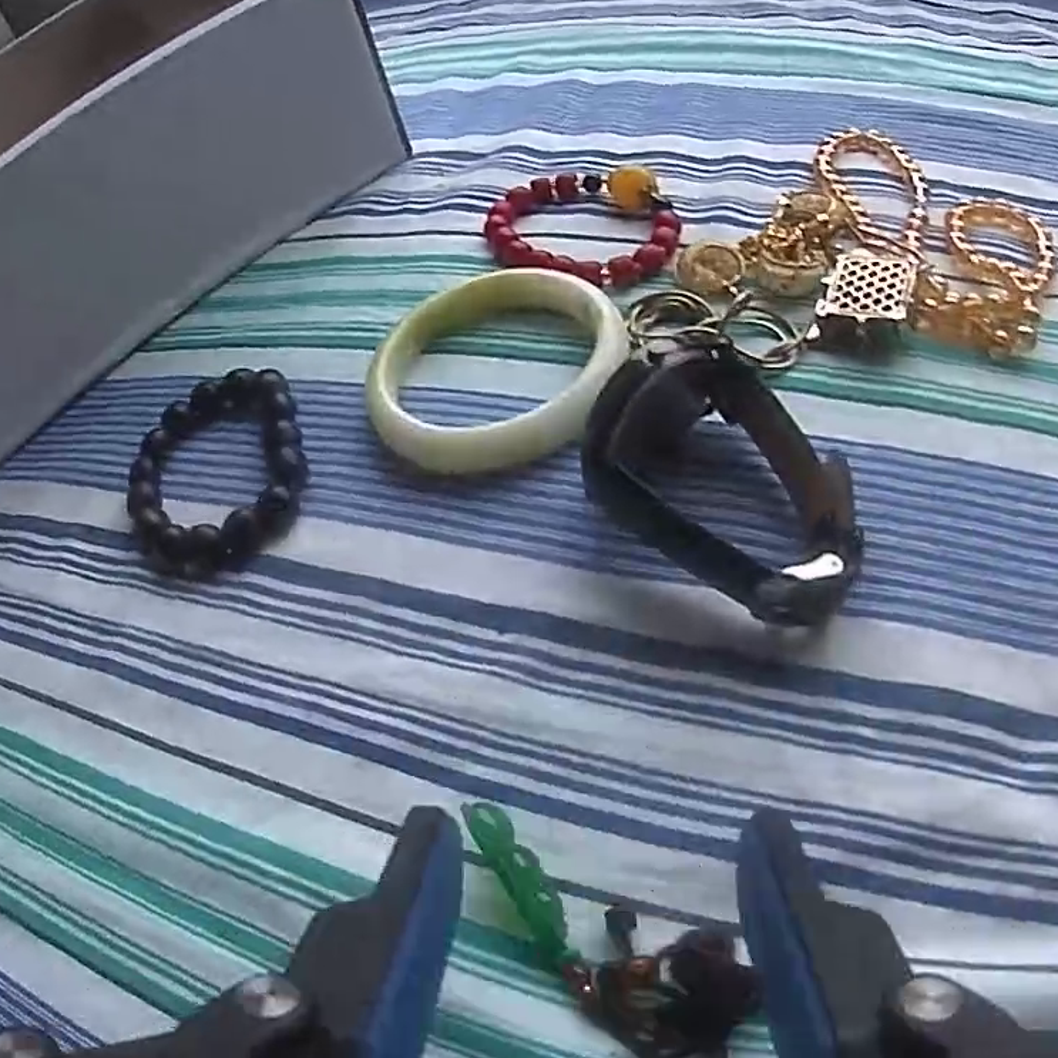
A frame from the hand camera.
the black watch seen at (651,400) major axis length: 7.0 cm
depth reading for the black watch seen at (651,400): 19.9 cm
